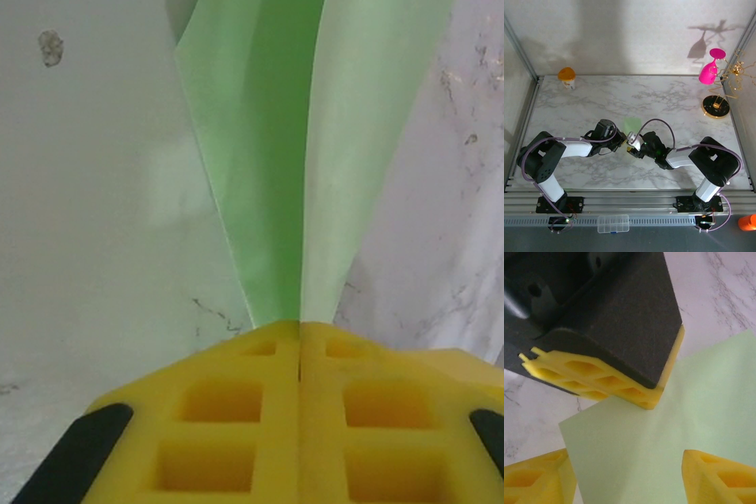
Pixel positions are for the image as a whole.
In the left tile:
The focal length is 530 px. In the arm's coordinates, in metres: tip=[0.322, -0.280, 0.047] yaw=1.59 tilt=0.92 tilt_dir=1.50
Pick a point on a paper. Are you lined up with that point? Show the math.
Paper: pixel (309, 67)
Spot straight below the gripper: (167, 265)
Offset right in the picture ≈ 0.044 m
Offset up in the picture ≈ 0.032 m
Picture right, in the arm's axes = (cos(yaw), sin(yaw)) = (cos(1.59), sin(1.59)) = (-0.019, 1.000)
Picture up, in the arm's axes = (-sin(yaw), cos(yaw)) = (-1.000, -0.019)
Move = offset right × picture right + offset up × picture up = 0.044 × (-0.019, 1.000) + 0.032 × (-1.000, -0.019) = (-0.033, 0.043) m
Goal = tip + move = (0.322, -0.280) + (-0.033, 0.043) = (0.289, -0.237) m
Distance to move = √((-0.033)² + 0.043²) = 0.054 m
Lined up (within 0.02 m)? 0.054 ≥ 0.02, so no
